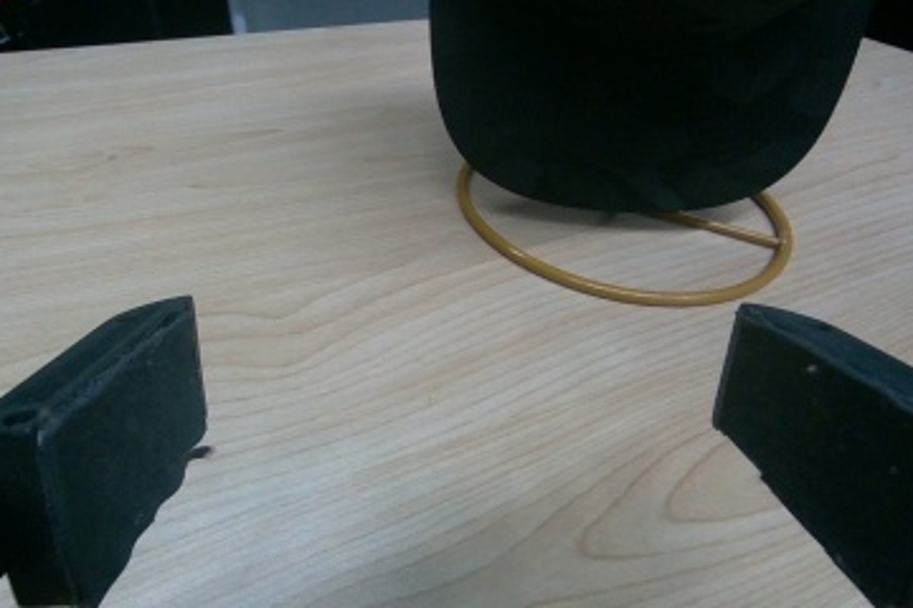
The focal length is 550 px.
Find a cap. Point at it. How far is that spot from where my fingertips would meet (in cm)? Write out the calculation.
Where the fingertips would meet: at (455, 340), depth: about 11.4 cm
Cap: at (642, 95), depth: about 22.1 cm
Ahead = object depth - fingertip depth = 22.1 - 11.4 = 10.7 cm
Right of the fingertips: about 8.5 cm
Down from the fingertips: about -9.2 cm
Distance = sqrt(ahead^2 + right^2 + down^2) = sqrt(10.7^2 + 8.5^2 + (-9.2)^2) = 16.5 cm
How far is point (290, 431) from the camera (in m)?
0.171
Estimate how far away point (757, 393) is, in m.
0.084
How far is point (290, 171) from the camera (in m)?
0.295
